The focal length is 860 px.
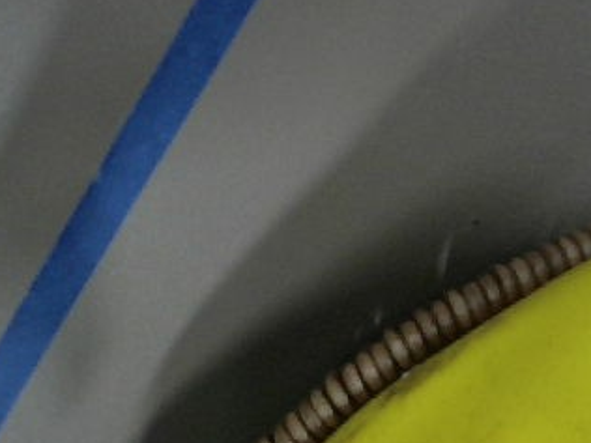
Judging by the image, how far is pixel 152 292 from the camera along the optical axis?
17.7 centimetres

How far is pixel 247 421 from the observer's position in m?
0.205

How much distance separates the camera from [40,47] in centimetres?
14.5

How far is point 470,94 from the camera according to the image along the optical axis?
0.601 ft

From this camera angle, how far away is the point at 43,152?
0.504 ft

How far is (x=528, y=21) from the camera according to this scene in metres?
0.180

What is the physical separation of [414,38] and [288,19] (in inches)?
1.07

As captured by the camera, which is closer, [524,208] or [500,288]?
[500,288]

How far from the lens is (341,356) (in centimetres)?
20.6

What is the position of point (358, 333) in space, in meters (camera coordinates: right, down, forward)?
(0.015, 0.027, 0.205)

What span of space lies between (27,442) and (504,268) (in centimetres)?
10.7

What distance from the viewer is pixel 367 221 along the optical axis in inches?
7.46

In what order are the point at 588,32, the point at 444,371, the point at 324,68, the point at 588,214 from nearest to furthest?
the point at 444,371, the point at 324,68, the point at 588,32, the point at 588,214

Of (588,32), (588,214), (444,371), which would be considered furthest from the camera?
(588,214)

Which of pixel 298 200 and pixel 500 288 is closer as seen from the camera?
pixel 500 288

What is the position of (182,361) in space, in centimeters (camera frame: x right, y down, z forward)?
(-2.5, 3.1, 18.9)

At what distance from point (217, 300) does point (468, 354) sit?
0.203 ft

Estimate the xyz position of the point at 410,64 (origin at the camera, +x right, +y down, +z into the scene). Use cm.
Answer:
(2.3, -3.1, 17.4)

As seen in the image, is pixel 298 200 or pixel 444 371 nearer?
pixel 444 371

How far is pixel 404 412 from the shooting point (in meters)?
0.143

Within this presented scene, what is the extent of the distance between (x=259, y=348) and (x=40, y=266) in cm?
5.5
